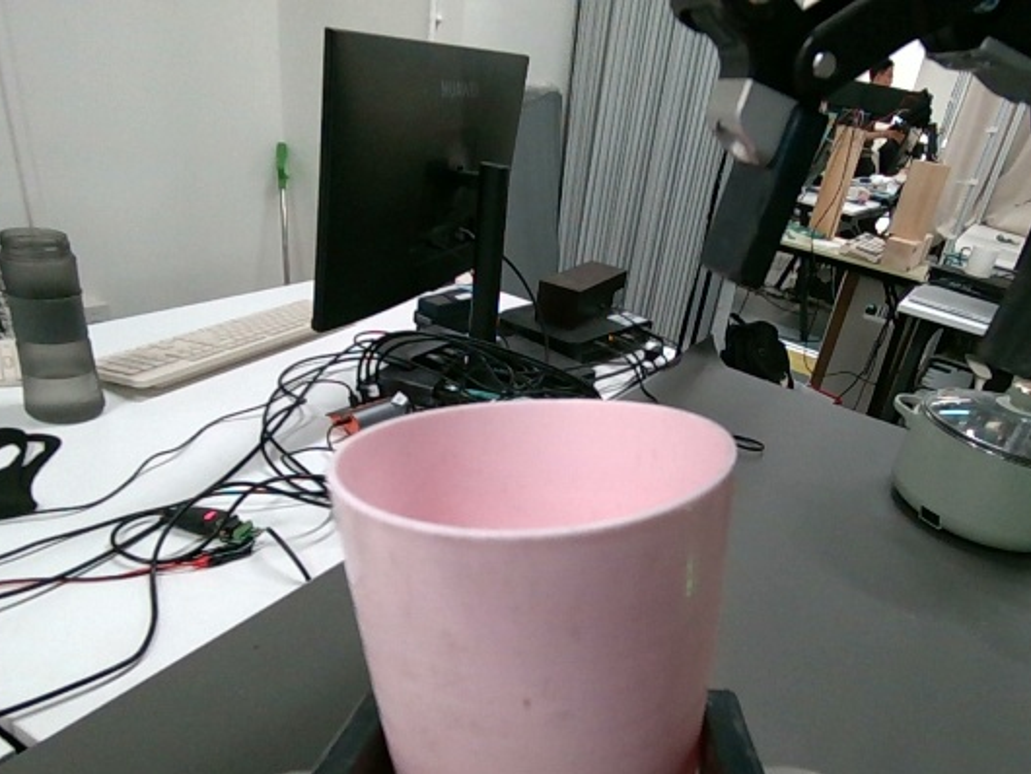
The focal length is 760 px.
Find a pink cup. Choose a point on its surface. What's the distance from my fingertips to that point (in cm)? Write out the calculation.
Where the fingertips would meet: pixel (552, 759), depth: about 16.4 cm
Pink cup: pixel (535, 545), depth: about 9.8 cm
Forward = object depth - fingertip depth = 9.8 - 16.4 = -6.6 cm
Right of the fingertips: about 0.2 cm
Down from the fingertips: about -5.3 cm
Straight-line distance = sqrt(forward^2 + right^2 + down^2) = sqrt((-6.6)^2 + 0.2^2 + (-5.3)^2) = 8.5 cm
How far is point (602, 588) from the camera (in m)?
0.102
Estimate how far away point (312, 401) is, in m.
1.034
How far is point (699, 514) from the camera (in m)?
0.106
